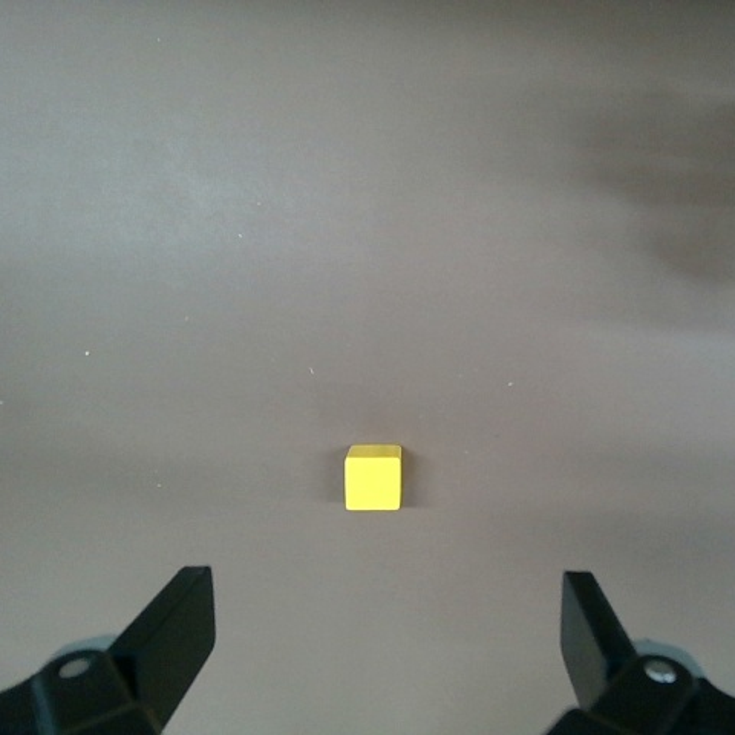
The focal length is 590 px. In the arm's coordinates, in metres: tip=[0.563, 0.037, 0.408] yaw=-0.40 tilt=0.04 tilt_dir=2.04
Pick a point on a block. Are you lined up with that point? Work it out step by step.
Block: at (374, 480)
Going straight down, the gripper lands at: (429, 392)
Error right in the picture ≈ -0.049 m
Error up in the picture ≈ -0.072 m
Picture right, in the arm's axes = (cos(yaw), sin(yaw)) = (cos(-0.40), sin(-0.40)) = (0.921, -0.389)
Picture up, in the arm's axes = (-sin(yaw), cos(yaw)) = (0.389, 0.921)
Move = error right × picture right + error up × picture up = -0.049 × (0.921, -0.389) + (-0.072) × (0.389, 0.921) = (-0.073, -0.047) m
New position = tip + move = (0.563, 0.037) + (-0.073, -0.047) = (0.490, -0.010) m
Length of the move = √((-0.073)² + (-0.047)²) = 0.087 m
Lined up (within 0.02 m)? 0.087 ≥ 0.02, so no
